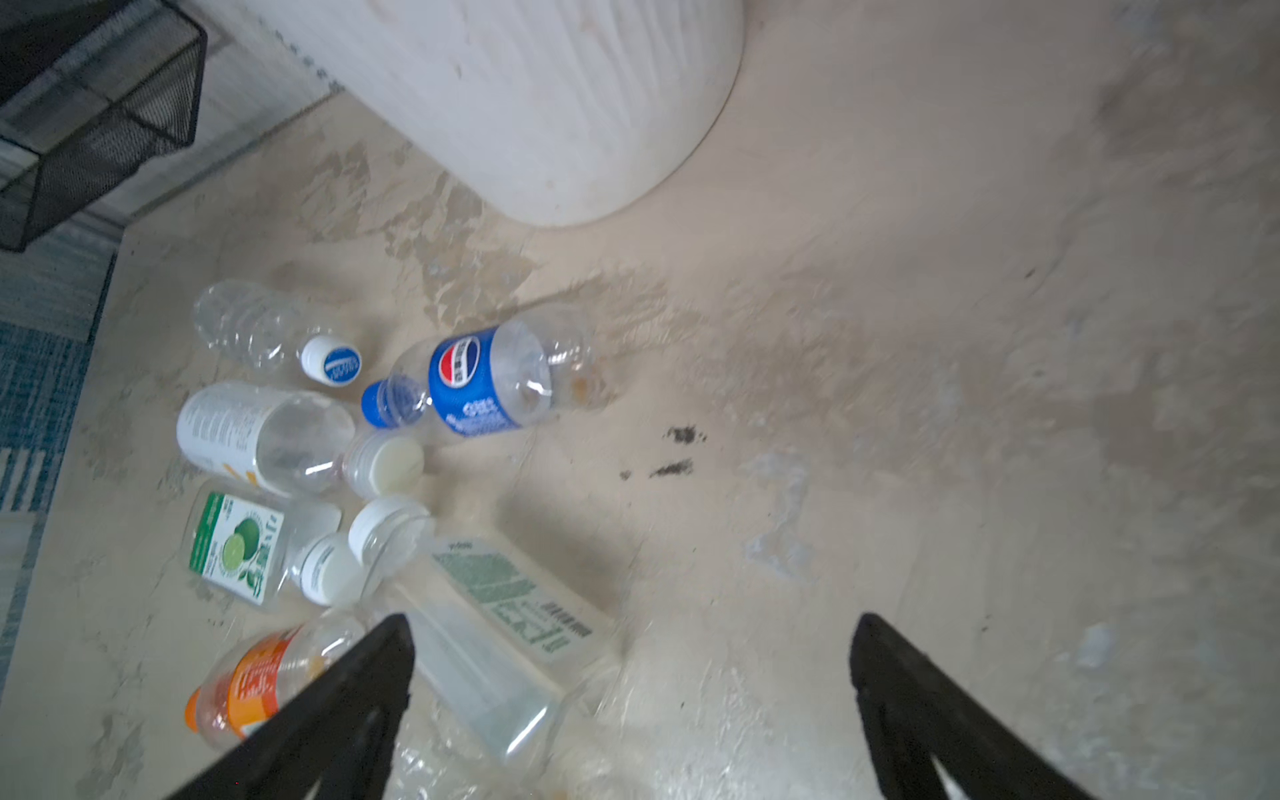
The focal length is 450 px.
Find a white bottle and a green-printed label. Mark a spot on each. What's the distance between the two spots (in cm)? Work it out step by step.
White bottle: pixel (251, 321), depth ≈ 31.9 cm
Green-printed label: pixel (509, 595), depth ≈ 22.2 cm
Difference across the image ≈ 25.4 cm
Depth difference = 31.9 - 22.2 = 9.7 cm
Total distance = √(difference across the image² + depth difference²) = √(25.4² + 9.7²) = 27.2 cm
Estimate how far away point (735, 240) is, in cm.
25.7
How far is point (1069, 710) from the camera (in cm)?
16.4
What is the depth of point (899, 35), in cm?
24.7
